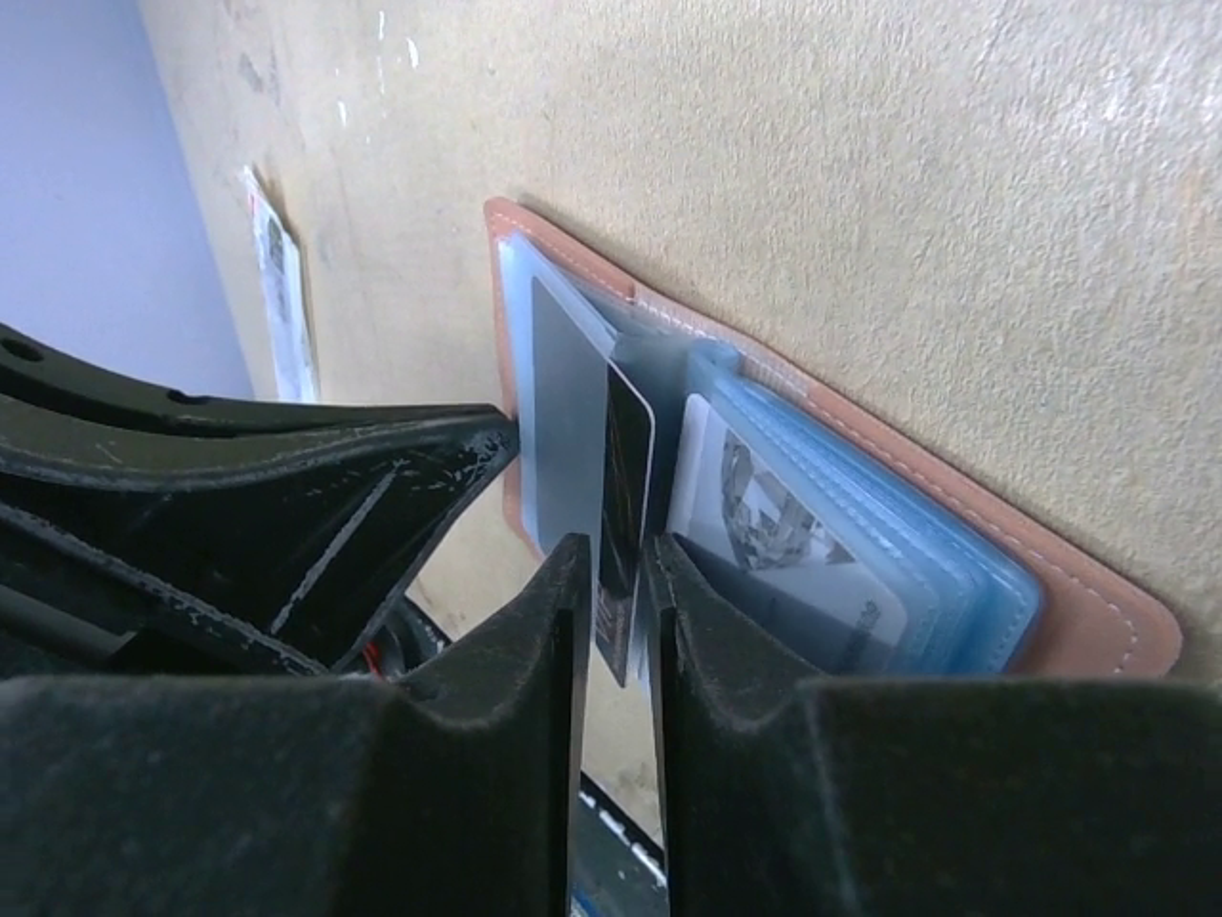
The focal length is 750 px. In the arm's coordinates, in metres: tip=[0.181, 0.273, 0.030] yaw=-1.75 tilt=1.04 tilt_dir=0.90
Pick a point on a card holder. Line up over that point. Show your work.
Card holder: pixel (1100, 625)
Going straight down, the gripper lands at: (637, 541)
Offset right in the image ≈ 0.078 m
Offset up in the image ≈ 0.023 m (measured parallel to the ground, though from here the point appears below the landing spot)
Image right, in the arm's axes = (cos(yaw), sin(yaw)) = (cos(-1.75), sin(-1.75)) = (-0.178, -0.984)
Image up, in the arm's axes = (-sin(yaw), cos(yaw)) = (0.984, -0.178)
Move = offset right × image right + offset up × image up = 0.078 × (-0.178, -0.984) + 0.023 × (0.984, -0.178) = (0.009, -0.081) m
Goal = tip + move = (0.181, 0.273) + (0.009, -0.081) = (0.190, 0.192) m
Length of the move = √(0.009² + (-0.081)²) = 0.081 m
Lined up to begin with (within 0.02 m)? 0.081 ≥ 0.02, so no
